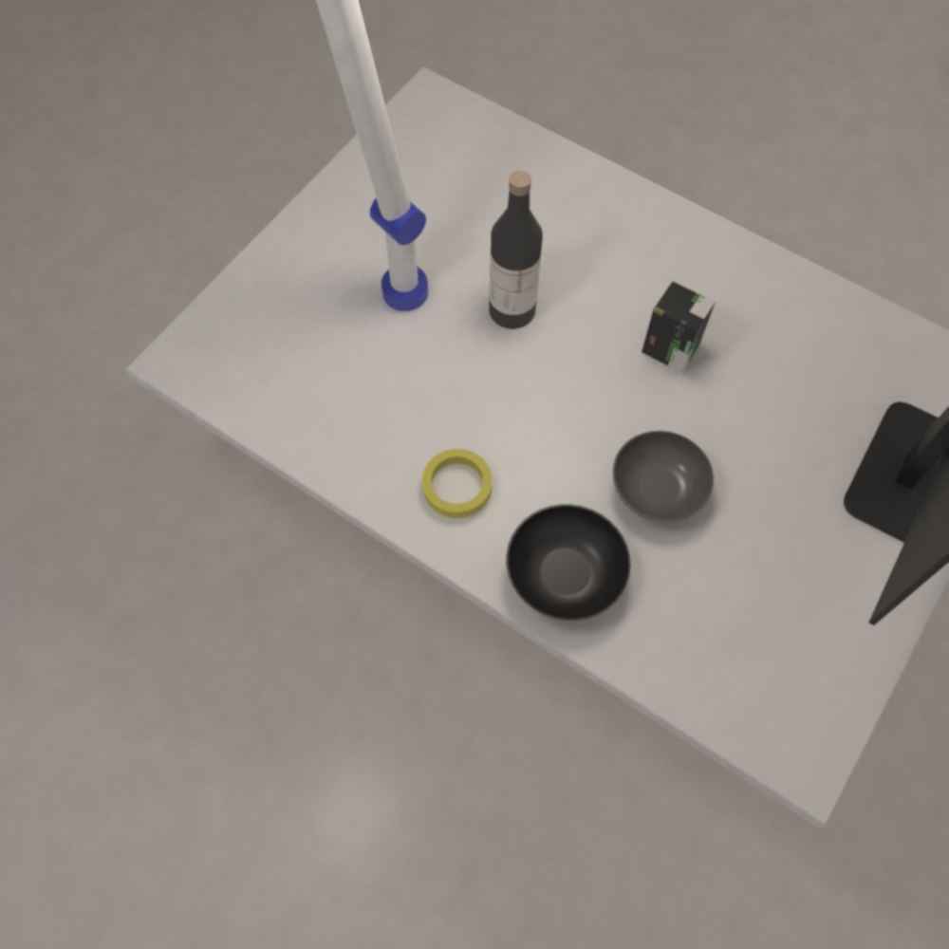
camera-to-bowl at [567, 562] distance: 1.43 meters
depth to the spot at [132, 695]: 2.00 meters
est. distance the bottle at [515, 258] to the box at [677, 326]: 0.26 meters
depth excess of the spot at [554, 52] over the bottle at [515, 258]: 1.34 meters
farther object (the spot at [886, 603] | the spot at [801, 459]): the spot at [801, 459]
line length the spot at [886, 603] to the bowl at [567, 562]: 0.42 meters
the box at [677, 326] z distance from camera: 1.49 meters
